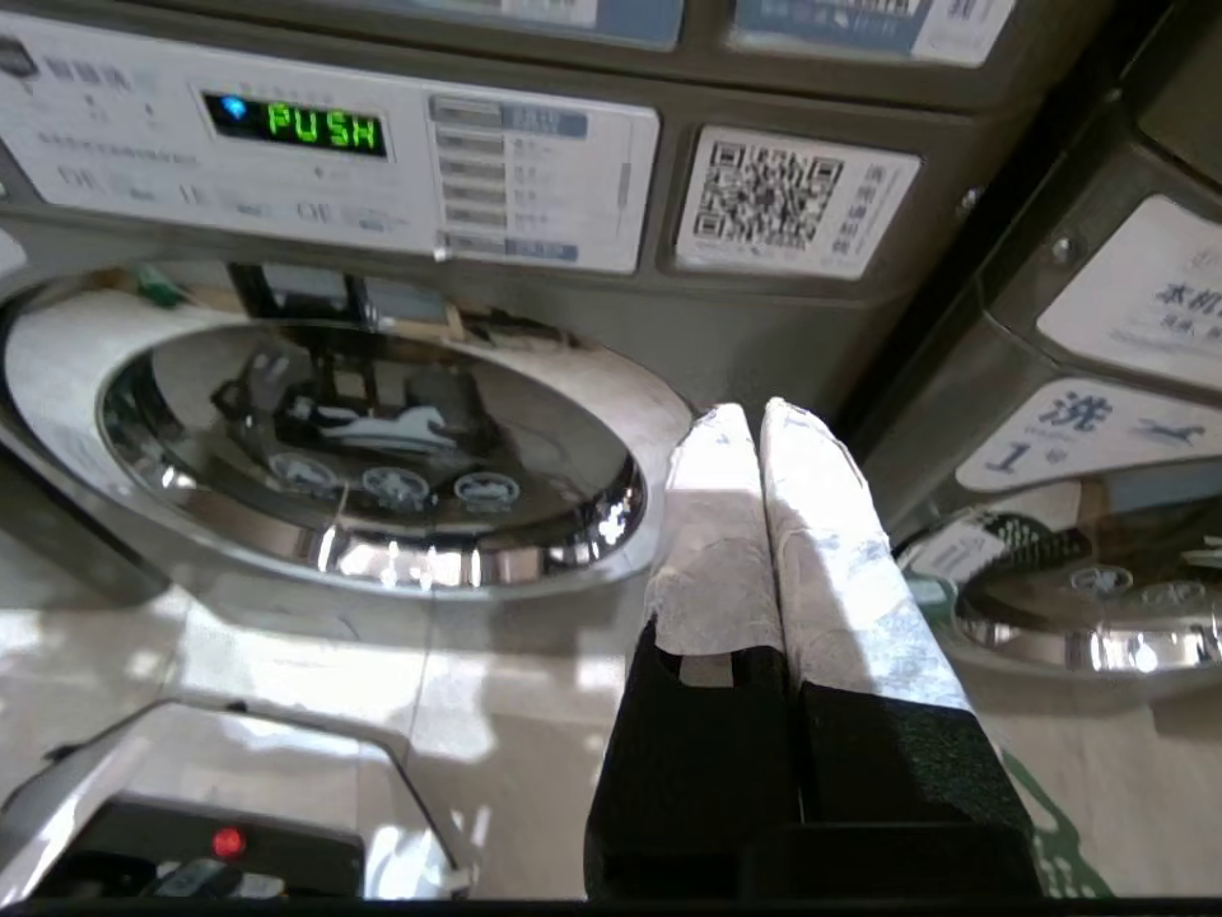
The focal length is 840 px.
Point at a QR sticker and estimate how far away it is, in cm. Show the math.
Location: (794, 199)
Edge pixels: (689, 194), (891, 220)
Span in the image = √((891 - 689)² + (220 - 194)²) = 204 px
Actual span ≈ 9.9 cm
Distance from the camera = focal length · actual span / span in the image = 840 · 9.9 / 204 = 40.8 cm
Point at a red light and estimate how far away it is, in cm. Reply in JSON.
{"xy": [229, 838], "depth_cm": 82.4}
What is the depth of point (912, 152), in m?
0.36
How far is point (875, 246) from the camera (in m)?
0.42
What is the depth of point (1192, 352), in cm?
44.7
